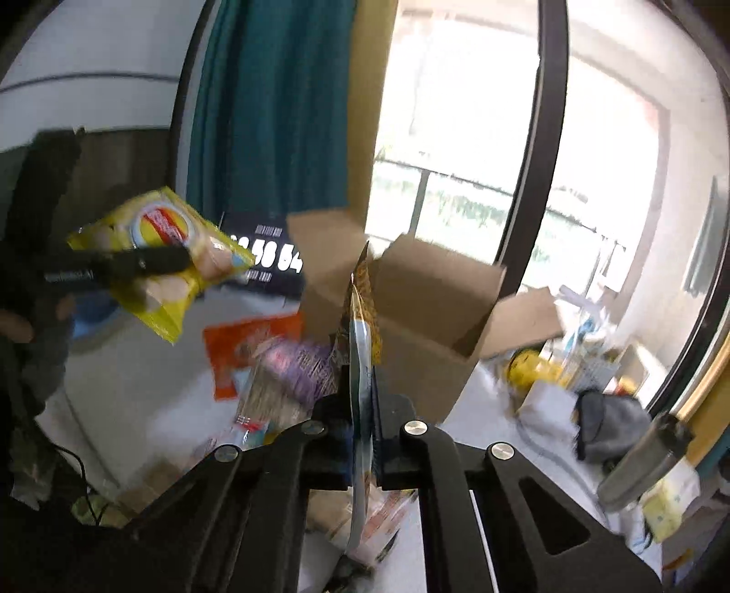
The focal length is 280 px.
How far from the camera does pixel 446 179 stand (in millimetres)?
1857

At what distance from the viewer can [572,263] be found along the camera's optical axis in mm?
1744

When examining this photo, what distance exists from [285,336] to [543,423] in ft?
1.35

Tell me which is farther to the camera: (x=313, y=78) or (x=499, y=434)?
(x=313, y=78)

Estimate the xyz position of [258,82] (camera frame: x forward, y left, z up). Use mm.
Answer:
(461, 232, 483)

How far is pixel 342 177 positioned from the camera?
53.3 centimetres

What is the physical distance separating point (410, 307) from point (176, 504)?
0.58 meters

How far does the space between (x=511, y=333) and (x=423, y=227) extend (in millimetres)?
1838

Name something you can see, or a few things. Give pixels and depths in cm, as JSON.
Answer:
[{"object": "white table", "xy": [150, 387], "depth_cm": 31.3}, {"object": "open cardboard box", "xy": [424, 314], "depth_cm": 58.8}]

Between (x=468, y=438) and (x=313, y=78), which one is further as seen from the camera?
(x=313, y=78)

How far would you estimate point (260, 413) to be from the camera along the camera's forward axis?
237 mm

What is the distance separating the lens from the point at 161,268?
149 mm

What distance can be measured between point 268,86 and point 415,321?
62.7 cm

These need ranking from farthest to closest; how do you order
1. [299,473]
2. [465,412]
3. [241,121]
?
[241,121]
[465,412]
[299,473]

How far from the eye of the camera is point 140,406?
278 mm

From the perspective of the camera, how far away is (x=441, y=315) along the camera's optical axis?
0.57 m

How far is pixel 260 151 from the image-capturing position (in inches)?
21.44

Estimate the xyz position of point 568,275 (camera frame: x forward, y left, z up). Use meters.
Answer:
(1.790, -1.649, 0.180)
